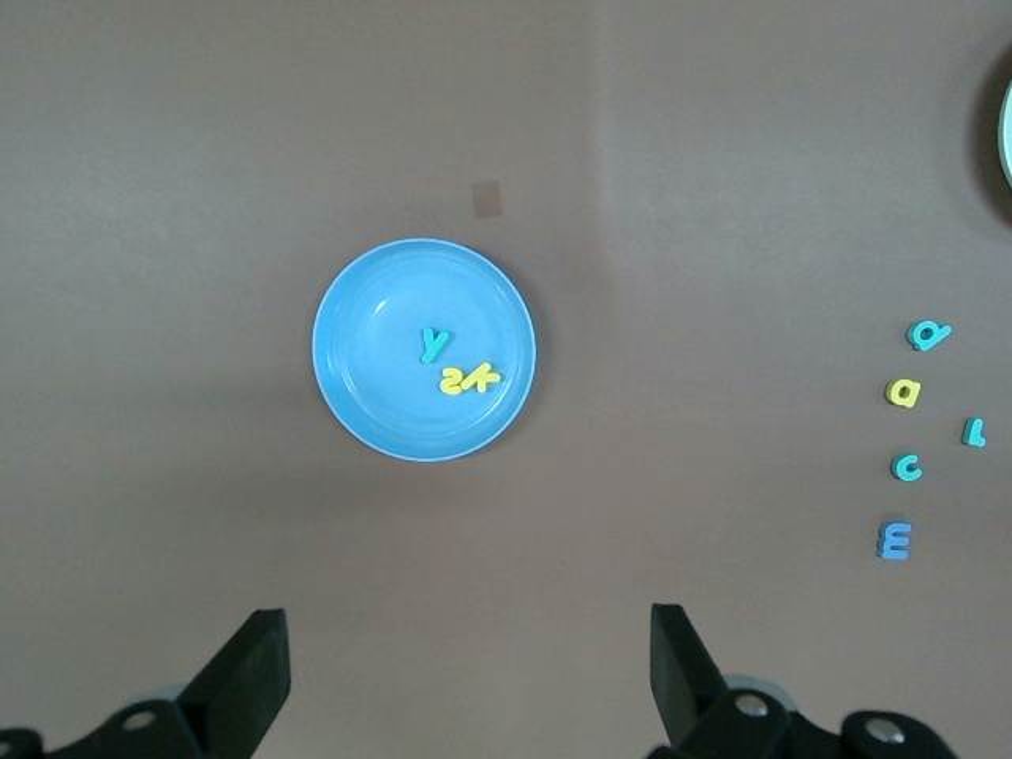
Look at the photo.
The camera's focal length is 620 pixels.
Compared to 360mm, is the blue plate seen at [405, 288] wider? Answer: no
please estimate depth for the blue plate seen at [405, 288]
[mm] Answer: about 551mm
